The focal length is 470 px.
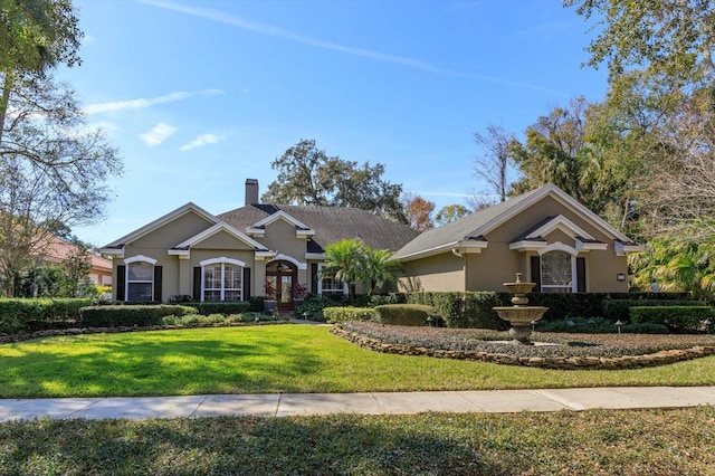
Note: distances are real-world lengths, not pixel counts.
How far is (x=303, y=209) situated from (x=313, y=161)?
55.1 feet

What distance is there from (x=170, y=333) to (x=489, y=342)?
949 cm

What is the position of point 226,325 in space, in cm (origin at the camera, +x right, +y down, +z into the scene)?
(-480, 320, 1730)

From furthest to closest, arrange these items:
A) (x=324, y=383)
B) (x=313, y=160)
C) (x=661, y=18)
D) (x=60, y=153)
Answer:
(x=313, y=160)
(x=60, y=153)
(x=661, y=18)
(x=324, y=383)

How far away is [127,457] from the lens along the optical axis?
4508 millimetres

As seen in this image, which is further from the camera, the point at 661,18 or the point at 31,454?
the point at 661,18

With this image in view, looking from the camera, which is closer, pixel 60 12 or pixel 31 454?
pixel 31 454

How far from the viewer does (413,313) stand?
16.7 m

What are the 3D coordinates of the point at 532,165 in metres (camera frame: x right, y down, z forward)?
(12.50, -5.15, 33.84)

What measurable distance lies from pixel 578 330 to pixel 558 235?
4.66 m

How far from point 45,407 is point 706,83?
17.9m

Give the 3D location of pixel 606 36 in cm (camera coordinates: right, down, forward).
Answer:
(514, -417, 979)

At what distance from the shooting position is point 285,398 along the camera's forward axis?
22.6 ft

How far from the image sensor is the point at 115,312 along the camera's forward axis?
16312 mm

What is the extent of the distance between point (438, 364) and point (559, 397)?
2.66 m

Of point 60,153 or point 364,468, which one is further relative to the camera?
point 60,153

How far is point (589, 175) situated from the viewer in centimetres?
2936

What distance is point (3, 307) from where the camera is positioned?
14352 millimetres

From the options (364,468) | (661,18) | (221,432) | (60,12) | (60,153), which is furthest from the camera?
(60,153)

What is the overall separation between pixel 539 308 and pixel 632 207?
21.2m

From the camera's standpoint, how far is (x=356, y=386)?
752 cm

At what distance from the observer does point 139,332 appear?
15141 mm

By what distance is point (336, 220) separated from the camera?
29.6 meters
